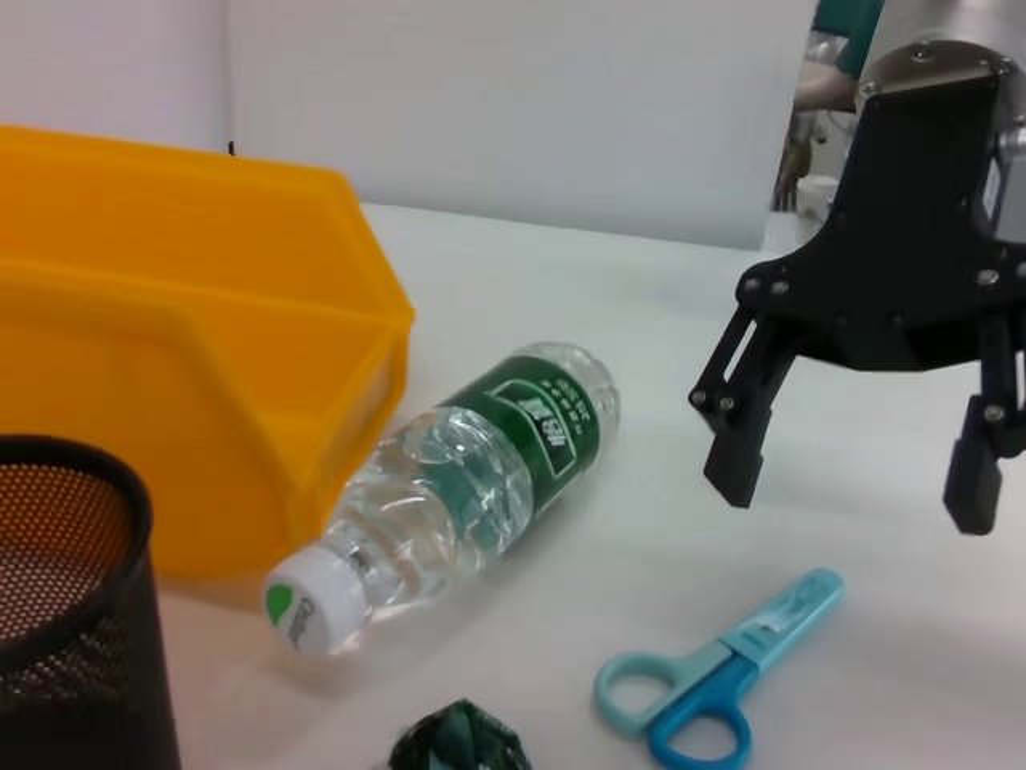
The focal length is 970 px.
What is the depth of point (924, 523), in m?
0.426
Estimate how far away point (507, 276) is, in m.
0.623
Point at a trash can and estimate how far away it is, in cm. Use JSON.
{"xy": [178, 387], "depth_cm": 30.8}
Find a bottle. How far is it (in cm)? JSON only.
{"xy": [465, 483], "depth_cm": 34.6}
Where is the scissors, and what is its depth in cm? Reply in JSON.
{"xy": [704, 690], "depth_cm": 32.4}
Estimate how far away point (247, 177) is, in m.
0.403
